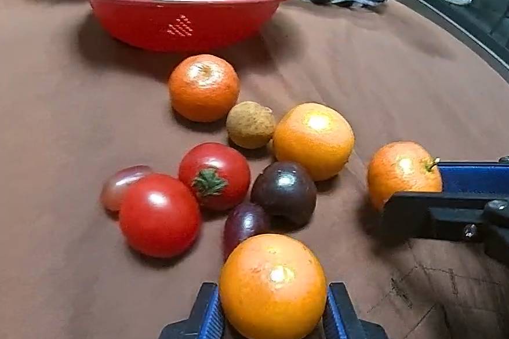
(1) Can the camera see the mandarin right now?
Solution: yes
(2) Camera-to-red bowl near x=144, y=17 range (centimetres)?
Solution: 21.5 cm
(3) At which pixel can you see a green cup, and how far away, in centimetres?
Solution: not found
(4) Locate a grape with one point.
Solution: x=245, y=223
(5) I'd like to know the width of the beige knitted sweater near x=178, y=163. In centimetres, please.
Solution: not in this picture
